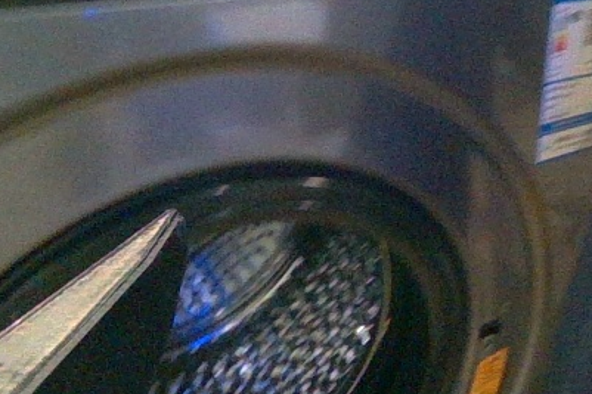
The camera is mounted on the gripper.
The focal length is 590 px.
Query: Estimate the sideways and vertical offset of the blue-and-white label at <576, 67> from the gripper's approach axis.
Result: Right by 13.1 centimeters, down by 9.6 centimeters
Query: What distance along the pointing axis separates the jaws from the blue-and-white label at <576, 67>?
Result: 28.2 centimeters
